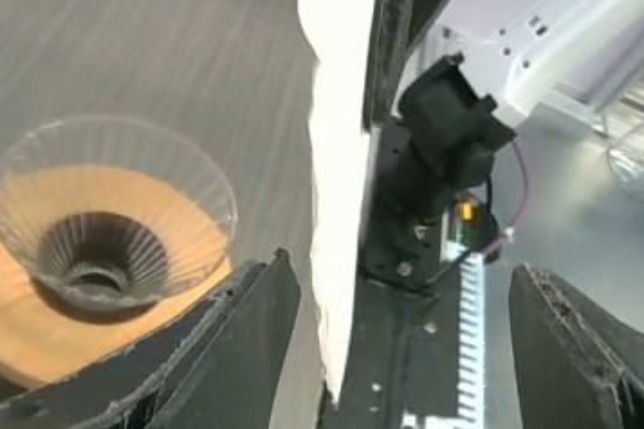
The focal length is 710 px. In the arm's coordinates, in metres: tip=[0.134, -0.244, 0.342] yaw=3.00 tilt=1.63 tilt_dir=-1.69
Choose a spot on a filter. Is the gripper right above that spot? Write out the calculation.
Filter: at (336, 94)
Where the gripper would land: below the picture
Gap right in the picture ≈ -0.026 m
Gap up in the picture ≈ 0.017 m
Picture right, in the arm's axes = (cos(yaw), sin(yaw)) = (cos(3.00), sin(3.00)) = (-0.990, 0.141)
Picture up, in the arm's axes = (-sin(yaw), cos(yaw)) = (-0.141, -0.990)
Move = gap right × picture right + gap up × picture up = -0.026 × (-0.990, 0.141) + 0.017 × (-0.141, -0.990) = (0.023, -0.020) m
Target = tip + move = (0.134, -0.244) + (0.023, -0.020) = (0.157, -0.264) m
Length of the move = √(0.023² + (-0.020)²) = 0.030 m
Lined up (within 0.02 m)? 0.030 ≥ 0.02, so no
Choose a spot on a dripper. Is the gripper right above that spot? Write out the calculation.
Dripper: at (112, 204)
Where the gripper would land: below the picture
Gap right in the picture ≈ -0.073 m
Gap up in the picture ≈ 0.140 m
Picture right, in the arm's axes = (cos(yaw), sin(yaw)) = (cos(3.00), sin(3.00)) = (-0.990, 0.141)
Picture up, in the arm's axes = (-sin(yaw), cos(yaw)) = (-0.141, -0.990)
Move = gap right × picture right + gap up × picture up = -0.073 × (-0.990, 0.141) + 0.140 × (-0.141, -0.990) = (0.053, -0.149) m
Target = tip + move = (0.134, -0.244) + (0.053, -0.149) = (0.187, -0.393) m
Length of the move = √(0.053² + (-0.149)²) = 0.158 m
Lined up (within 0.02 m)? 0.158 ≥ 0.02, so no
